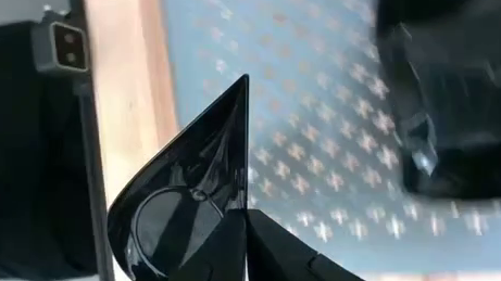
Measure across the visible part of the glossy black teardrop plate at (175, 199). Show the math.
Actual size ≈ 6.9 cm
Opposite edges: (116, 259), (247, 137)
Apparent size = sqrt((247 - 116)^2 + (259 - 137)^2) = 179 px
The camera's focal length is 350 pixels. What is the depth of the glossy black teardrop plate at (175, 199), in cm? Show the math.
Depth = focal length * actual size / apparent size = 350 * 6.9 / 179 = 13.5 cm
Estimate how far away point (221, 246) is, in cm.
7.8
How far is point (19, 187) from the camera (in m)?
0.646
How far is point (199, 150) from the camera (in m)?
0.127
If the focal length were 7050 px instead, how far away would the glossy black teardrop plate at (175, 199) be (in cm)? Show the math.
Depth = focal length * actual size / apparent size = 7050 * 6.9 / 179 = 271.8 cm
